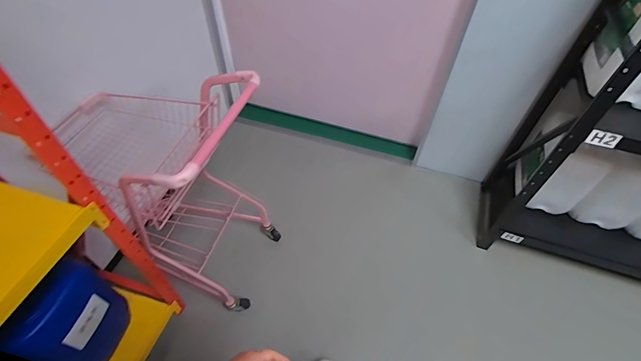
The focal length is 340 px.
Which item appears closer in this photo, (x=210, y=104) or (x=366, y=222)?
(x=210, y=104)

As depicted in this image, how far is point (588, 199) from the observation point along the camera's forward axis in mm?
1479

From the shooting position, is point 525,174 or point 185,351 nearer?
point 185,351

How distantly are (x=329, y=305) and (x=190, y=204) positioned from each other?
855 millimetres

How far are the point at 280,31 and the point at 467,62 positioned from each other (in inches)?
40.85

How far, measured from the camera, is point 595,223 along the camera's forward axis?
157.9 centimetres

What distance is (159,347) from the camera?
4.632 ft

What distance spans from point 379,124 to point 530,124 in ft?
2.797

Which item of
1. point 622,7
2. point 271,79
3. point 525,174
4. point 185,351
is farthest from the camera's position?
point 271,79

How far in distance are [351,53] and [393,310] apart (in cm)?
144.8

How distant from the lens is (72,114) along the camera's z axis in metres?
1.149

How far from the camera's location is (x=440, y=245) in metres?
1.787

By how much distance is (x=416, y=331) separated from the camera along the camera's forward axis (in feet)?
5.387

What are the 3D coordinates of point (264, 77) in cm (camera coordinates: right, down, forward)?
(-34.4, -63.5, 211.4)

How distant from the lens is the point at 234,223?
1628mm

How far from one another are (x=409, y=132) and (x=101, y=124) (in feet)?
5.285

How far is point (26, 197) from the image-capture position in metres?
0.836

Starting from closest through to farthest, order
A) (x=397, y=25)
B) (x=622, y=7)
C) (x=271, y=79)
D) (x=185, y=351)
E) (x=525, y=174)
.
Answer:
1. (x=622, y=7)
2. (x=185, y=351)
3. (x=525, y=174)
4. (x=397, y=25)
5. (x=271, y=79)

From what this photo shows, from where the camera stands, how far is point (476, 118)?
5.547 ft

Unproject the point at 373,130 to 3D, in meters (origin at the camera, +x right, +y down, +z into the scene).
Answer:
(0.345, -0.320, 2.208)

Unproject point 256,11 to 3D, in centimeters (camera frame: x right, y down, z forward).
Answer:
(-35.4, -92.8, 188.0)

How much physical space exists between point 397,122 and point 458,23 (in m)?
0.792
